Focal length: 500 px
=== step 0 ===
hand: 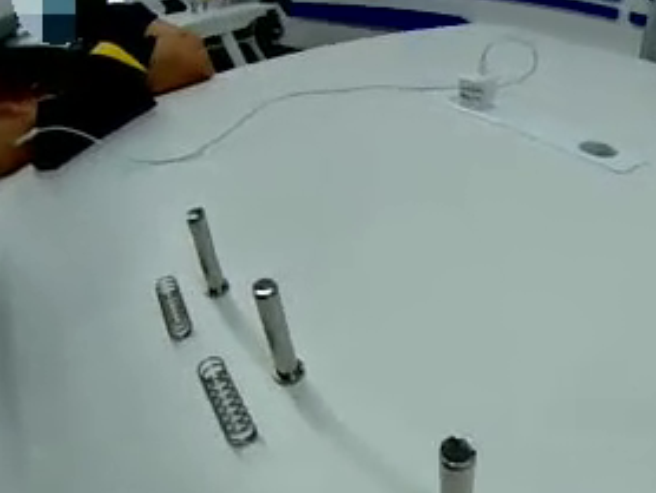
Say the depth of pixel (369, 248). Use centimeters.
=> 33.7
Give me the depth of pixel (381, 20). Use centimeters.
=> 339.7
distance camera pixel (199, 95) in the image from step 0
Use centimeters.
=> 77.3
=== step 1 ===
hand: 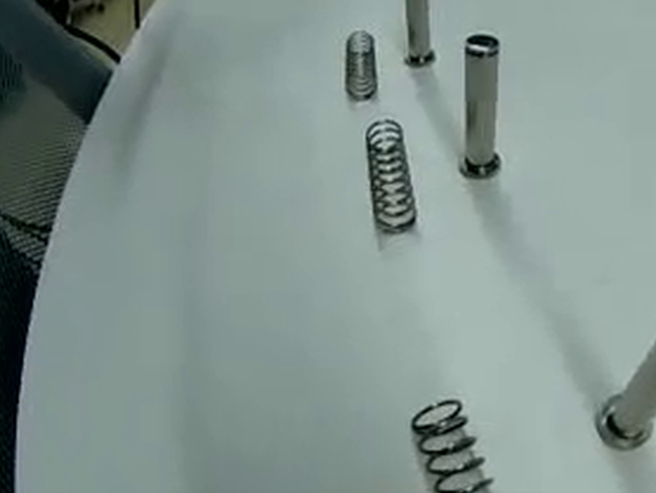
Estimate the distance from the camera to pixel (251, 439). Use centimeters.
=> 14.4
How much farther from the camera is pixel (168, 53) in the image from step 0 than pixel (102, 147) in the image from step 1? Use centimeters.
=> 50.7
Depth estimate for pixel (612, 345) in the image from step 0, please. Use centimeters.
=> 23.0
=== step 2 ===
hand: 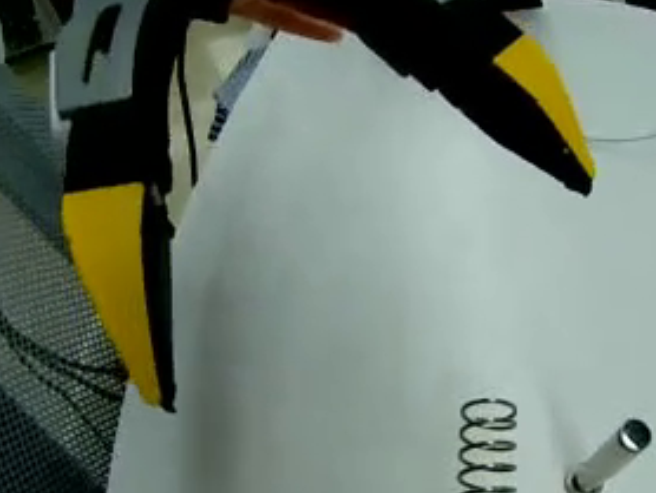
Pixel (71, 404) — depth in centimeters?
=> 24.4
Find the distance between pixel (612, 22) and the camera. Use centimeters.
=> 52.0
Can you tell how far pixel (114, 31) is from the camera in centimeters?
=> 11.1
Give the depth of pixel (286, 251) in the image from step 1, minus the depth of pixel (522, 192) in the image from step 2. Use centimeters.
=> -10.9
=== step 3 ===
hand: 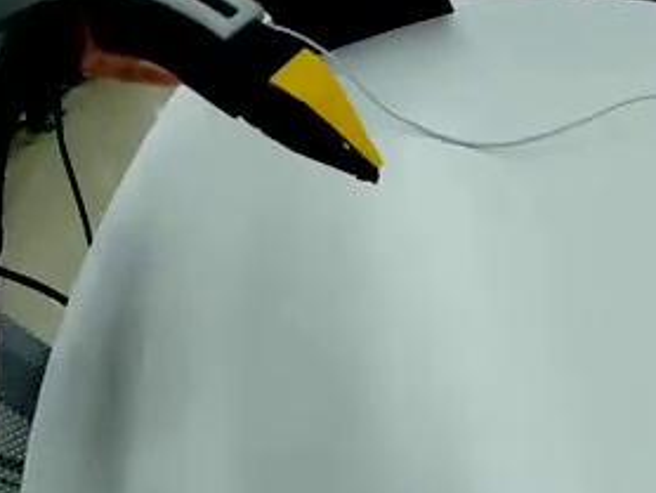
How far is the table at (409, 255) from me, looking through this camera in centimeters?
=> 25.1
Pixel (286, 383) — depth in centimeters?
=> 21.1
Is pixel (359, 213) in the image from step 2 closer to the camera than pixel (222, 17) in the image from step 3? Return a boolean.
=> false
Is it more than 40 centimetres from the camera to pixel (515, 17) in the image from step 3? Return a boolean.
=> true
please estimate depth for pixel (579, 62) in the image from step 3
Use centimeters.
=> 40.0
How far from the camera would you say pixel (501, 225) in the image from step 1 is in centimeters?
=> 17.2
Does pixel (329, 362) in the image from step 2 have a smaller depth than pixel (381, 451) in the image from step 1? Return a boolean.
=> false
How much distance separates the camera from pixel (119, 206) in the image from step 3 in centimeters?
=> 35.3
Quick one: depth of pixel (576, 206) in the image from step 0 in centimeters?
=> 35.3
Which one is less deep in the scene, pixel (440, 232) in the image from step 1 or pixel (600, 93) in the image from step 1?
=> pixel (440, 232) in the image from step 1
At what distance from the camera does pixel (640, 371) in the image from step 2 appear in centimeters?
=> 20.1
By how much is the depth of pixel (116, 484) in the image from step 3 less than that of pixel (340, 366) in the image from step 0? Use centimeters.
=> 5.9
